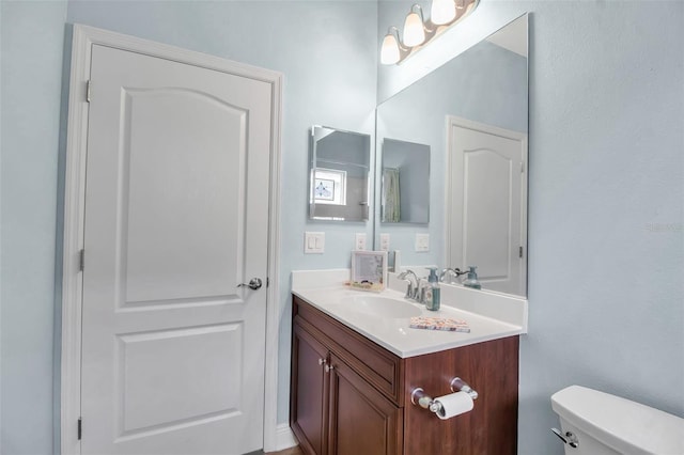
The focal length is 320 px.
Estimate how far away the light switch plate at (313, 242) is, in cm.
183.2
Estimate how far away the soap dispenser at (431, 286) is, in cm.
140.4
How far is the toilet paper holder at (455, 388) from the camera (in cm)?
93.8
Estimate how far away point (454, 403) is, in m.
0.88
